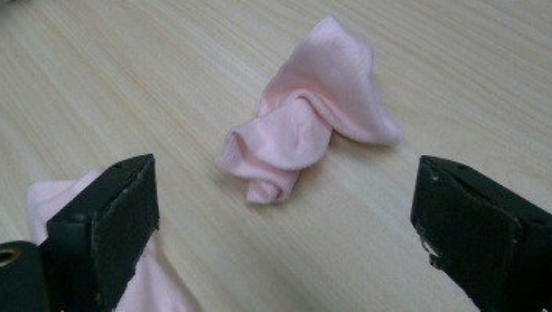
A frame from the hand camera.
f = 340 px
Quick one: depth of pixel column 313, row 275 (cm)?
Roughly 16.8 cm from the viewpoint.

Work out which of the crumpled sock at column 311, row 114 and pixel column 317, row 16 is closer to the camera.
I'd say the crumpled sock at column 311, row 114.

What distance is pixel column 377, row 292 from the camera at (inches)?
About 6.5 in from the camera.

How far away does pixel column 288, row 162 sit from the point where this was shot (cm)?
I'd say 17.0 cm.

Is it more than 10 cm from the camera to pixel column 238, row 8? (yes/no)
yes

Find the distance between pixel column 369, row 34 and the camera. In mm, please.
The depth is 236 mm.

